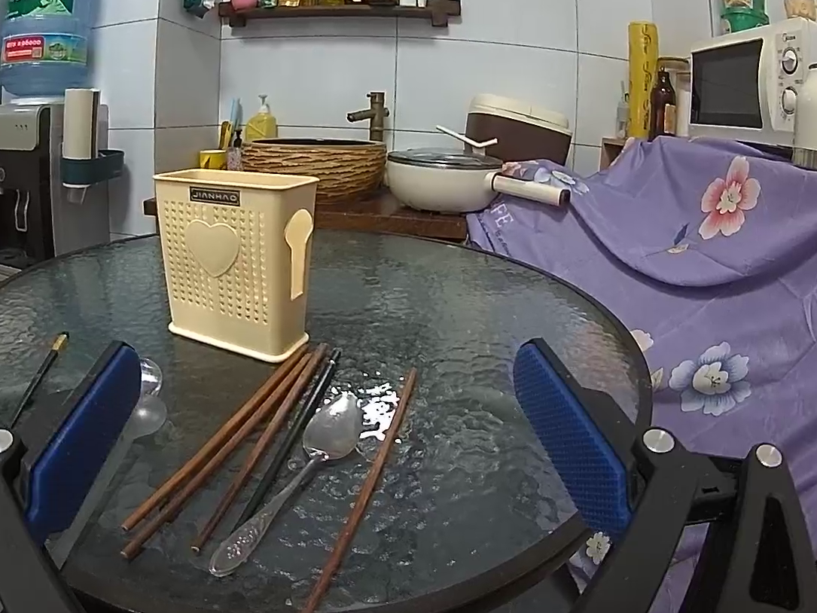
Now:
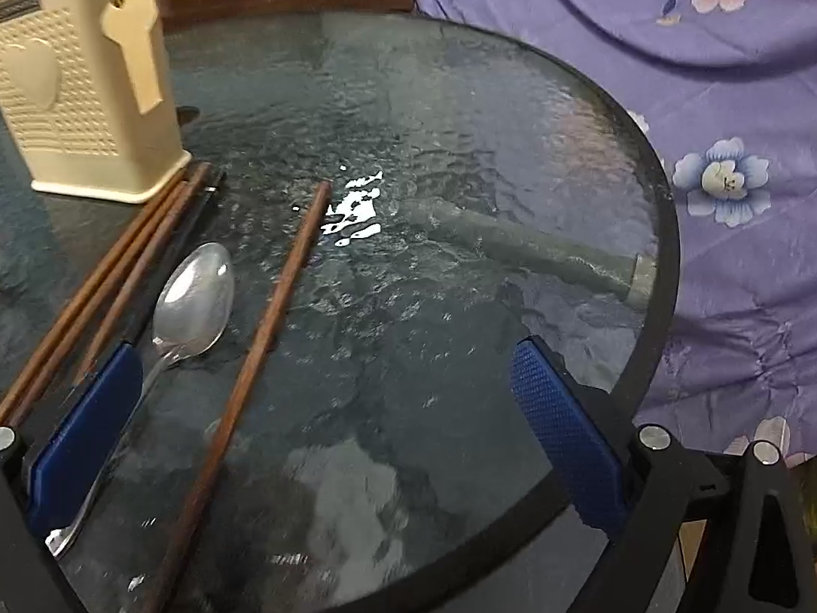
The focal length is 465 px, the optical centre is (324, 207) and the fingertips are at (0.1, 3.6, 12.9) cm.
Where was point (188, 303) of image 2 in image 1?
[336, 426]
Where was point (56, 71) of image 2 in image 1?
[236, 253]
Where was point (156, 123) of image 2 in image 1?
[296, 308]
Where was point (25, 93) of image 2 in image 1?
[197, 259]
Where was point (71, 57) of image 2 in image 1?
[253, 247]
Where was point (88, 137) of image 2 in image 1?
[245, 306]
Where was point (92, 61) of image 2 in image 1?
[271, 255]
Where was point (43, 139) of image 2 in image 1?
[199, 297]
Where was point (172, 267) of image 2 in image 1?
[308, 408]
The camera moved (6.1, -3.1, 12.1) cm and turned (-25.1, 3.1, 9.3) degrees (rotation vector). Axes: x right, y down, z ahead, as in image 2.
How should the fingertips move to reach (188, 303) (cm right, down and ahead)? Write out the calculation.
Match in image 1: (336, 426)
Lens distortion: too large to triangulate
Depth ~ 18.5 cm
Right of the camera ~ -5.6 cm
Down from the camera ~ 4.0 cm
From the fingertips = (right, down, depth) - fingertips = (-5.6, 4.0, 18.5) - (0.1, 3.6, 12.9) = (-5.7, 0.4, 5.6) cm
Is that point where the fingertips would close? no
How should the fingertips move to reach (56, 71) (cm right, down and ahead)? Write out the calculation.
Match in image 1: (236, 253)
Lens distortion: too large to triangulate
Depth ~ 23.8 cm
Right of the camera ~ -16.1 cm
Down from the camera ~ -8.2 cm
From the fingertips = (right, down, depth) - fingertips = (-16.1, -8.2, 23.8) - (0.1, 3.6, 12.9) = (-16.2, -11.8, 10.9) cm
Is that point where the fingertips would close? no
